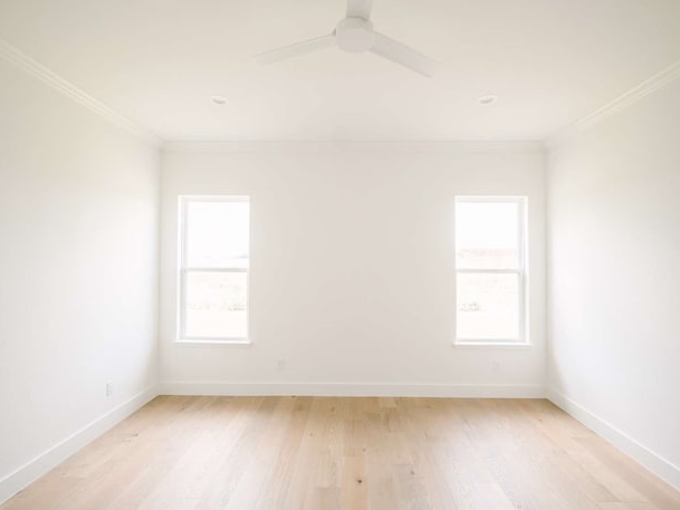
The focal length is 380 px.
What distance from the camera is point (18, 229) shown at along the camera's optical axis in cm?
246

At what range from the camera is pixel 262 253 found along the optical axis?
13.8 ft

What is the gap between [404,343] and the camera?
4.14m

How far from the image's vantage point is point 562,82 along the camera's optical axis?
8.91 feet

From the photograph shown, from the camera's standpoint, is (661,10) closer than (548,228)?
Yes

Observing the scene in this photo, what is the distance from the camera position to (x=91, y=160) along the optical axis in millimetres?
3151

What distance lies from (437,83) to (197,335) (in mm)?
3542

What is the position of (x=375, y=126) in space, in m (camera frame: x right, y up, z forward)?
(0.35, 1.24, 3.67)

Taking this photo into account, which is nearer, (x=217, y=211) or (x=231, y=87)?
(x=231, y=87)

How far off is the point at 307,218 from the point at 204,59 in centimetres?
200

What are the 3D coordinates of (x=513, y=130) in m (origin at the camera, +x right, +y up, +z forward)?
(1.72, 1.24, 3.75)

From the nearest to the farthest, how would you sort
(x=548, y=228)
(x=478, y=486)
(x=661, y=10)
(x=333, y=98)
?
(x=661, y=10), (x=478, y=486), (x=333, y=98), (x=548, y=228)

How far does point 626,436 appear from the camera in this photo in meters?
2.92

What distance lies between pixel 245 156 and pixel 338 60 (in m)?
2.07

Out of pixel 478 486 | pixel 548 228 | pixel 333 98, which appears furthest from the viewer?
pixel 548 228

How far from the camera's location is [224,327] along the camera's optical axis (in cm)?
431

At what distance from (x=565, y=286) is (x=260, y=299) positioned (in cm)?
316

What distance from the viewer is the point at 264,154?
424 cm

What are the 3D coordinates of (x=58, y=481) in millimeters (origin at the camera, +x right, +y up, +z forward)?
(-1854, -1495, 2537)

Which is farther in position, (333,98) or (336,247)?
(336,247)

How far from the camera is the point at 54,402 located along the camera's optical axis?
9.02 ft

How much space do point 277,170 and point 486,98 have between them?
2240mm

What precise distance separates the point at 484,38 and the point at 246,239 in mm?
3051
